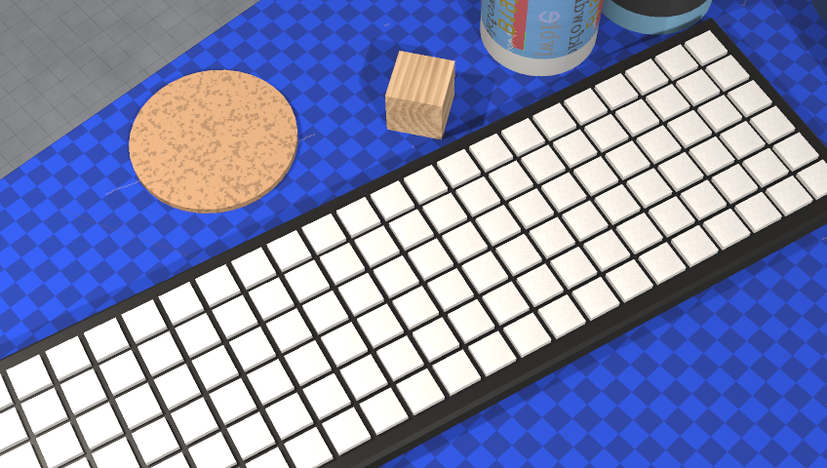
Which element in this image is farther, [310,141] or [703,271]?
[310,141]

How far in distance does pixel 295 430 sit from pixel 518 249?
13.8 cm

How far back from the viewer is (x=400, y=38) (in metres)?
0.68

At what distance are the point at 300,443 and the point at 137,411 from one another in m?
0.08

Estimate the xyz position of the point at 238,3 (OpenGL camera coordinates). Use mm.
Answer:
(-220, 289, -1556)

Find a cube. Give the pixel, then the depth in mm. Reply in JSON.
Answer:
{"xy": [419, 95], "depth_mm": 628}

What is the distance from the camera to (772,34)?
2.235ft

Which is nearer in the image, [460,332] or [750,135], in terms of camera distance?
[460,332]

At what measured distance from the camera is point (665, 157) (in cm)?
62.4

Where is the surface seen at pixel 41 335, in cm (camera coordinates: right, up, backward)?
(-17.9, -4.9, -59.6)

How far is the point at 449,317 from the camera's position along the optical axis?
0.58m

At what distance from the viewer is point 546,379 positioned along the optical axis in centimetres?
58.1

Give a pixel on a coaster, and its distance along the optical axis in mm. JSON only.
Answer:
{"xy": [214, 141], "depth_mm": 646}

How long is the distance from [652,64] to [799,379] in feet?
0.59

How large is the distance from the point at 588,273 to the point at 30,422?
0.27 metres

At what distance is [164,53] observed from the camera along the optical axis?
151.8 cm

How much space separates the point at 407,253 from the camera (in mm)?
600

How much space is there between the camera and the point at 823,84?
66.4 centimetres

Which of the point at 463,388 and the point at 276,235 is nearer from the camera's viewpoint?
the point at 463,388
